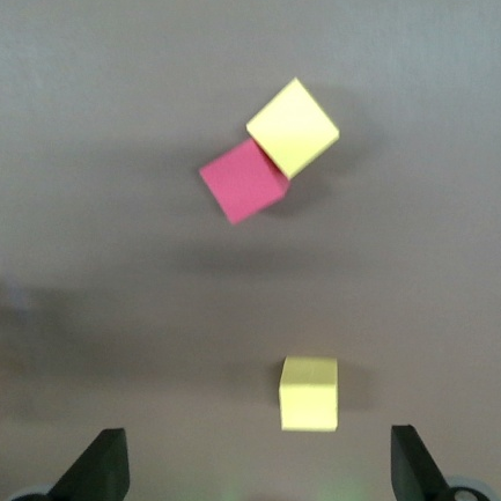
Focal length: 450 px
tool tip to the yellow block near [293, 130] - 297 millimetres
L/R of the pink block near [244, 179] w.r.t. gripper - left
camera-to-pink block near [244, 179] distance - 419 millimetres
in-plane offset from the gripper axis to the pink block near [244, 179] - 29 millimetres to the left, then 115 millimetres up
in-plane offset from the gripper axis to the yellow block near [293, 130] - 16 millimetres to the right, then 157 millimetres up
